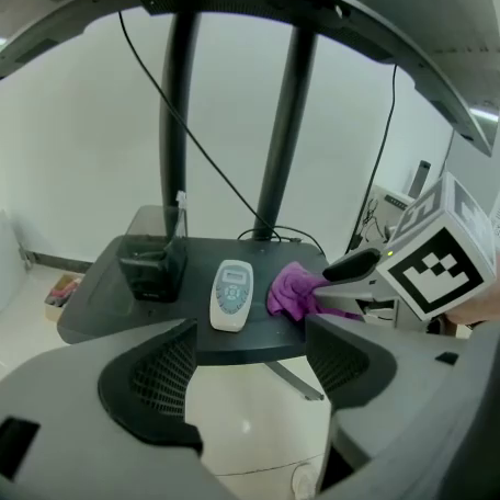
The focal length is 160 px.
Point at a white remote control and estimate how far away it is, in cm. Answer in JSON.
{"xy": [230, 294], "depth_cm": 22.0}
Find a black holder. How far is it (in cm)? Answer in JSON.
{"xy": [150, 268], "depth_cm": 18.1}
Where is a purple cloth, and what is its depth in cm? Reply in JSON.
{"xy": [290, 290], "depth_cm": 23.4}
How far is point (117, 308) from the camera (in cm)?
18.5
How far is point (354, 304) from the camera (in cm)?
16.6
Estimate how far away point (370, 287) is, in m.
0.151
